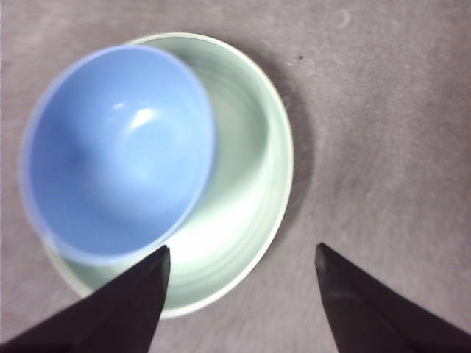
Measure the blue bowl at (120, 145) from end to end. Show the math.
Actual size: about 13.9 cm
Opposite edges: (102, 263), (134, 45)
Size in the image = sqrt((134 - 102)^2 + (263 - 45)^2) = 220 px
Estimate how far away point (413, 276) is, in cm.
20.4
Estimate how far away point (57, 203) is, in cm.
23.1
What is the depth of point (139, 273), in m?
0.098
